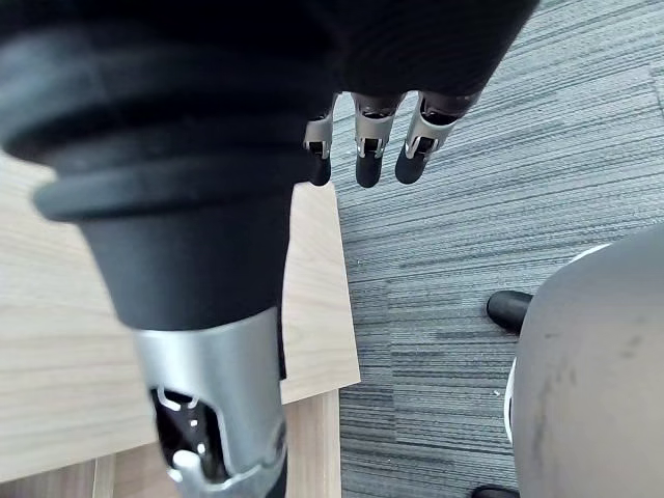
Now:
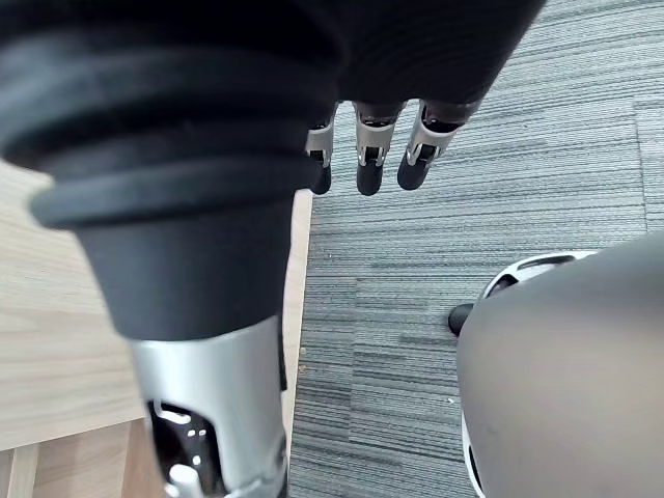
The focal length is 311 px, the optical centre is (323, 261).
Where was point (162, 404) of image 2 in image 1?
on the gripper
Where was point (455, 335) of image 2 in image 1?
[497, 325]
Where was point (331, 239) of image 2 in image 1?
[357, 245]
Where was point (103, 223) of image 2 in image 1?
on the gripper
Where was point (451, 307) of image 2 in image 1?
[486, 298]
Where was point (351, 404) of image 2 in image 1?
[394, 404]
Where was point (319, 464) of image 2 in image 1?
[369, 467]
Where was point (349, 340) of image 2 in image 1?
[385, 342]
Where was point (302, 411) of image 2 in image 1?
[347, 415]
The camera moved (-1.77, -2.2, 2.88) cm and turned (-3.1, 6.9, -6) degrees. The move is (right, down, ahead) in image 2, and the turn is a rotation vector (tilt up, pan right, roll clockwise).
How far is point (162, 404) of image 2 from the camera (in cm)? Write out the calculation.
Match in image 1: it moves with the camera, so can't triangulate
Estimated depth ≈ 6.5 cm
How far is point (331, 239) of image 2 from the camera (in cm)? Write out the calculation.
Match in image 1: (357, 245)
Lens distortion: small
Without the rotation = (357, 245) rotated by (3.1, -6.9, 6) degrees = (322, 230)
Parallax in x = 322 - 331 = -9 px, too small to triangulate
Estimated depth ≈ 69.9 cm
